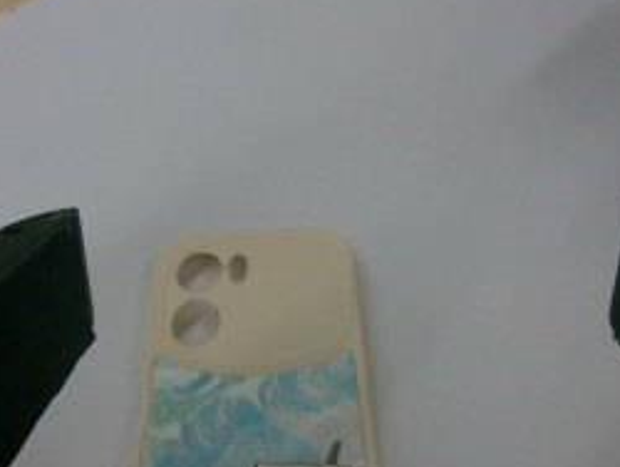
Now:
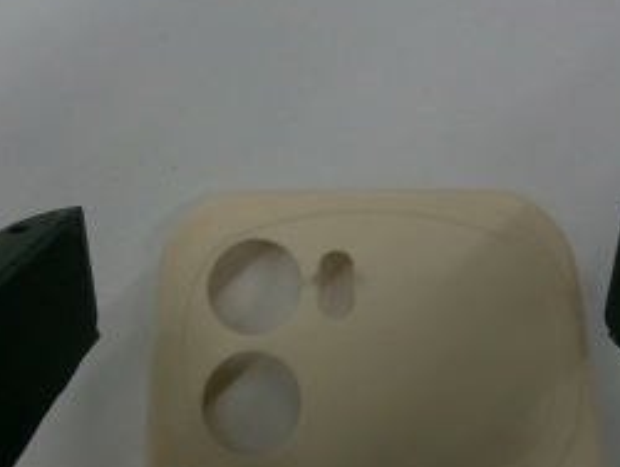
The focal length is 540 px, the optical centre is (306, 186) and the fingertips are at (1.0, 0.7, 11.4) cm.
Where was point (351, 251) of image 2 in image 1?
[246, 254]
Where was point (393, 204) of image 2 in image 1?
[269, 233]
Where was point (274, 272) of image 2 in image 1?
[211, 271]
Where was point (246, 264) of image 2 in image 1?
[200, 271]
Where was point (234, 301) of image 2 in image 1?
[192, 285]
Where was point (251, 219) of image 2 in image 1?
[198, 243]
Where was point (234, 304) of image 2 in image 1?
[192, 286]
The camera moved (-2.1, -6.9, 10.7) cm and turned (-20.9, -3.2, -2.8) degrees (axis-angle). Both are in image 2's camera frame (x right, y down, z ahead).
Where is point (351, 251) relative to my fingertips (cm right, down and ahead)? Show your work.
Match in image 1: (246, 254)
Lens distortion: small
Without the rotation = (246, 254) rotated by (20.9, 3.2, 2.8) degrees = (277, 52)
Shift in y = 52 - 251 = -199 px
Pixels from centre = 52 - 186 = -134 px
Depth = (focal length * move down - pixels from centre * move ahead) / shift = (540 * (-6.9) - (-134) * 10.7) / (-199) = (-3726 - (-1433.8)) / (-199) = -2292.2 / (-199) = 11.5 cm
Right of the camera = (x - centre x) * depth / focal length = (351 - 306) * 11.5 / 540 = 1.0 cm
Down from the camera = (y - centre y) * depth / focal length = (251 - 186) * 11.5 / 540 = 1.4 cm
Offset = (right, down, depth) - fingertips = (1.0, 1.4, 11.5) - (1.0, 0.7, 11.4) = (0.0, 0.7, 0.1) cm
Between the fingers? yes
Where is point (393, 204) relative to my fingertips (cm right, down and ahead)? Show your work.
Match in image 1: (269, 233)
Lens distortion: small
Without the rotation = (269, 233) rotated by (20.9, 3.2, 2.8) degrees = (301, 31)
Shift in y = 31 - 204 = -173 px
Pixels from centre = 31 - 186 = -155 px
Depth = (focal length * move down - pixels from centre * move ahead) / shift = (540 * (-6.9) - (-155) * 10.7) / (-173) = (-3726 - (-1658.5)) / (-173) = -2067.5 / (-173) = 12.0 cm
Right of the camera = (x - centre x) * depth / focal length = (393 - 306) * 12.0 / 540 = 1.9 cm
Down from the camera = (y - centre y) * depth / focal length = (204 - 186) * 12.0 / 540 = 0.4 cm
Offset = (right, down, depth) - fingertips = (1.9, 0.4, 12.0) - (1.0, 0.7, 11.4) = (0.9, -0.3, 0.6) cm
Between the fingers? maybe
